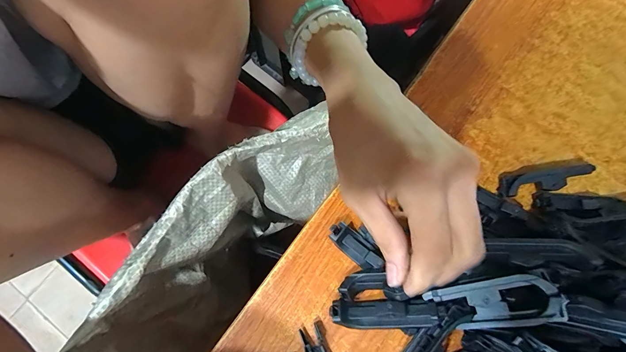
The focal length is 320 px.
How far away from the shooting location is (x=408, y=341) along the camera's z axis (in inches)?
8.98

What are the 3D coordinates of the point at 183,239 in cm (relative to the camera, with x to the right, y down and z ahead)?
(-12.4, 6.1, 30.5)

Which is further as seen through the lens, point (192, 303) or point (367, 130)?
point (192, 303)

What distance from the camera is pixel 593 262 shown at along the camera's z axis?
7.64 inches

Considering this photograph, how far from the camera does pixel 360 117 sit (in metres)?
0.16

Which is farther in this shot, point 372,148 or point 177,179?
point 177,179

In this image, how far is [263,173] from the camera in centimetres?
36.5

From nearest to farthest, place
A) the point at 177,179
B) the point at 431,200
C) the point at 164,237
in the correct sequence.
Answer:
the point at 431,200 → the point at 164,237 → the point at 177,179

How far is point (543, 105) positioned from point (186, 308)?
17.21 inches

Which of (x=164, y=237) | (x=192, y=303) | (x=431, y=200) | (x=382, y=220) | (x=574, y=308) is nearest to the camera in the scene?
(x=431, y=200)

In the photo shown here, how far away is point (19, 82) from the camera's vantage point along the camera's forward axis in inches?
7.47

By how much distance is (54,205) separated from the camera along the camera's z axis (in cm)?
20.7

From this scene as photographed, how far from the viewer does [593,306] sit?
0.19 m

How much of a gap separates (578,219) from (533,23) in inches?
7.32

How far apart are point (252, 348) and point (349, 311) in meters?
0.07

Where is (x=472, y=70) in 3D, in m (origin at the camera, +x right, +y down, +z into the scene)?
(0.144, -0.094, 0.286)

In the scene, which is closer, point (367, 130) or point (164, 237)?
point (367, 130)

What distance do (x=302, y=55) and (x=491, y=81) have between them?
174 mm

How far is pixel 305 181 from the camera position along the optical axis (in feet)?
1.28

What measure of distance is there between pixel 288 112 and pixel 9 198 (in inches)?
14.41

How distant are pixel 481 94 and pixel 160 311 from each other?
1.332ft

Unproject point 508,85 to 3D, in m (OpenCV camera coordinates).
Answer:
(0.173, -0.081, 0.282)

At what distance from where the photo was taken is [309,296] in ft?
0.77
